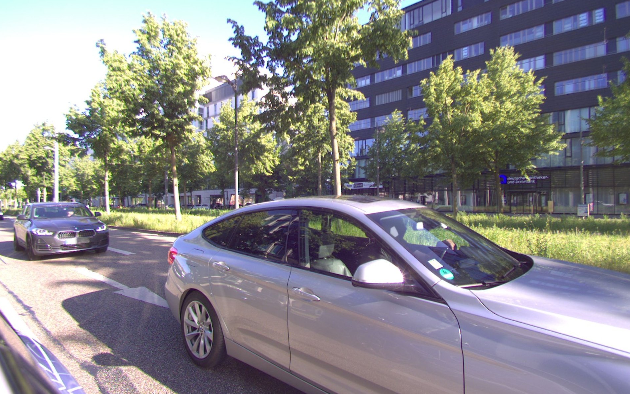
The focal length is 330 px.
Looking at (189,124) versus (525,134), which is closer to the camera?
(189,124)

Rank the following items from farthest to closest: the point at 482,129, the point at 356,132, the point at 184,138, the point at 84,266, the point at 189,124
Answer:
1. the point at 356,132
2. the point at 482,129
3. the point at 184,138
4. the point at 189,124
5. the point at 84,266

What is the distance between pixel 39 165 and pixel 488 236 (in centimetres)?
4369

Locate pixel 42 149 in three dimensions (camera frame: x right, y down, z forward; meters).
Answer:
(-28.31, -4.76, 33.85)

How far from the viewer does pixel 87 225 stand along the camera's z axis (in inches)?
368

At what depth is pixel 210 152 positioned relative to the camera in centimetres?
3367

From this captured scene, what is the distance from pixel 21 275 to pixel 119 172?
48.7 meters

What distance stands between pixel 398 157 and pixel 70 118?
26.3 m

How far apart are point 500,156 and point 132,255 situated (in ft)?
86.2

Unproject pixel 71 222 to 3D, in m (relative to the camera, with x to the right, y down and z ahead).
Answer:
(-6.87, 0.69, 9.21)

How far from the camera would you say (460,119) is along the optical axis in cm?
1754

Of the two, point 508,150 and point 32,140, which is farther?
point 32,140

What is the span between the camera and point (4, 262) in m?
8.40

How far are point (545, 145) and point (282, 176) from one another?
26286 millimetres

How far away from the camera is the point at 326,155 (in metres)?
28.3

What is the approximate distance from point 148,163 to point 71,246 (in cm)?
3690

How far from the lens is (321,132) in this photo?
23928 millimetres

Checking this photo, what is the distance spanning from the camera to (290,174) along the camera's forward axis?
40.2 m

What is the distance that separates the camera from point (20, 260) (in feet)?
28.8

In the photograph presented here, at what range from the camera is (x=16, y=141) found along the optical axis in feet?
162

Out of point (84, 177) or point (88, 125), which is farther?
point (84, 177)

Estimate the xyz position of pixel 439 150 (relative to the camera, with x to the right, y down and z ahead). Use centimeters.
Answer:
(661, -242, 1763)

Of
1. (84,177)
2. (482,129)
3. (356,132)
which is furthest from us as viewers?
(84,177)
